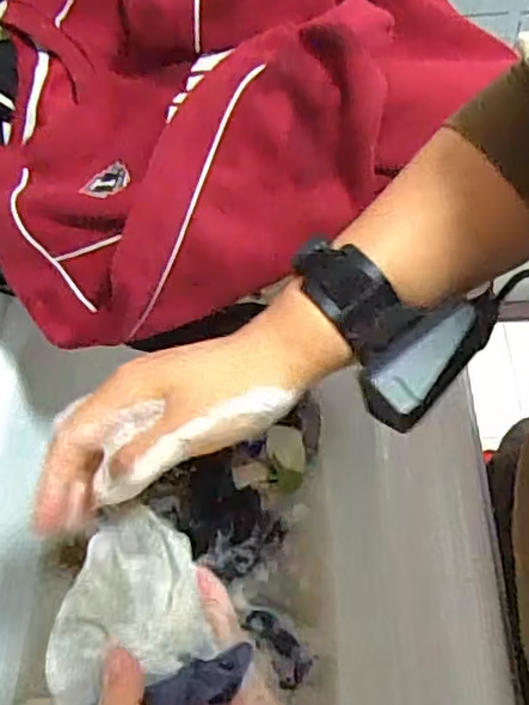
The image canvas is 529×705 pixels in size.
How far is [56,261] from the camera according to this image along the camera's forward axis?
52.2cm

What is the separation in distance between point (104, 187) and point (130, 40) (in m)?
0.154

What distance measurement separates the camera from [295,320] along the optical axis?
13.69 inches

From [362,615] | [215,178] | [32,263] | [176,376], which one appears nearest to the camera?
[176,376]

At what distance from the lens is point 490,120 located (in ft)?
1.159

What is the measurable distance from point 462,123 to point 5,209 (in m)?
0.349

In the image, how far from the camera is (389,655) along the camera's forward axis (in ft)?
1.878

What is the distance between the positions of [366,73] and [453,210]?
197mm

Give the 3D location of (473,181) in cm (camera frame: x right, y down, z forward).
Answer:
(10.2, -8.4, 33.3)

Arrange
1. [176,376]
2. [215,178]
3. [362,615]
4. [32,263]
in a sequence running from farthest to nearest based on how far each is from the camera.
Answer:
[362,615], [32,263], [215,178], [176,376]

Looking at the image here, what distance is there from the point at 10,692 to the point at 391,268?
0.433 m

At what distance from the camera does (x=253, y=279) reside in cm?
51.5

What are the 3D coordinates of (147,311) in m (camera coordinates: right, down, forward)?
(-0.082, -0.031, 0.503)

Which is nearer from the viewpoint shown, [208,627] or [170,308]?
[208,627]

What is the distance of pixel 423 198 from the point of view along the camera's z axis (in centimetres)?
34.1

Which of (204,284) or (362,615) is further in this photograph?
(362,615)

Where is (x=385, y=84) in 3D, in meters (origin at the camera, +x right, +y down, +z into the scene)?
(0.087, -0.193, 0.485)

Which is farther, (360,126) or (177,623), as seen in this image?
(360,126)

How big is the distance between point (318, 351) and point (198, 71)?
28.6 centimetres

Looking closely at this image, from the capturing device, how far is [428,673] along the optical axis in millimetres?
564

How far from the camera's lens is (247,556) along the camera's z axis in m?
0.607

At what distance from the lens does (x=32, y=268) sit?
1.731 feet

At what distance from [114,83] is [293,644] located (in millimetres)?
465
